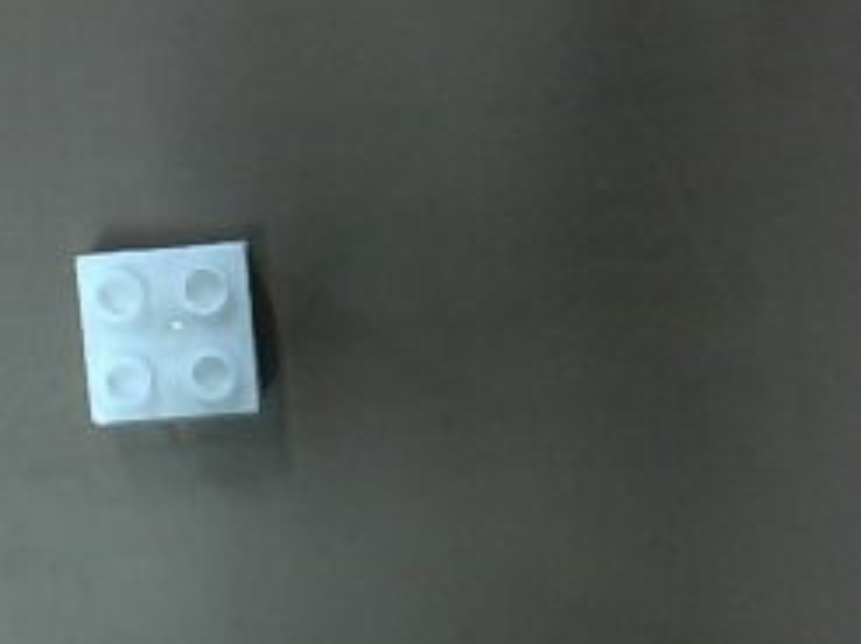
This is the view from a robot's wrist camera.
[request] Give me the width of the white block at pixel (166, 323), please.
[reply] Approximately 1.2 in.
